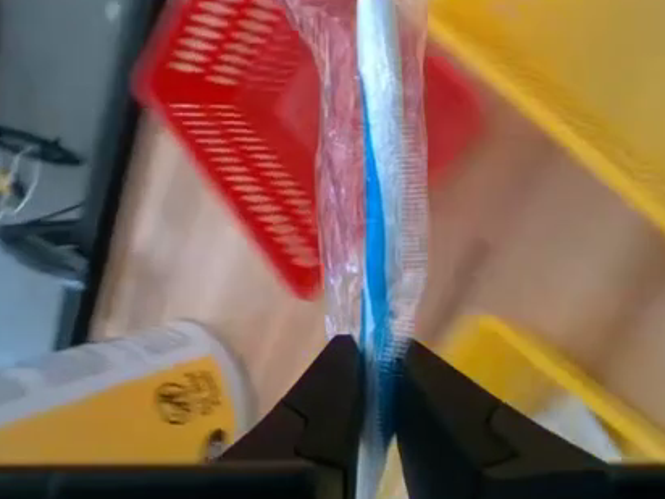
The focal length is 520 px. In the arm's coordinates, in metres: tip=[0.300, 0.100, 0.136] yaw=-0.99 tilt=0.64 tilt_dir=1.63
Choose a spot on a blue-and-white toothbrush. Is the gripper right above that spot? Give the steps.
Blue-and-white toothbrush: at (372, 171)
Where the gripper would land: (498, 316)
Error right in the image ≈ 0.005 m (measured parallel to the ground, though from here the point appears left of the landing spot)
Error up in the image ≈ 0.039 m
Image right, in the arm's axes = (cos(yaw), sin(yaw)) = (cos(-0.99), sin(-0.99)) = (0.549, -0.836)
Image up, in the arm's axes = (-sin(yaw), cos(yaw)) = (0.836, 0.549)
Move = error right × image right + error up × image up = 0.005 × (0.549, -0.836) + 0.039 × (0.836, 0.549) = (0.035, 0.017) m
Goal = tip + move = (0.300, 0.100) + (0.035, 0.017) = (0.335, 0.117) m
Distance to move = √(0.035² + 0.017²) = 0.039 m
Lined up (within 0.02 m)? 0.039 ≥ 0.02, so no
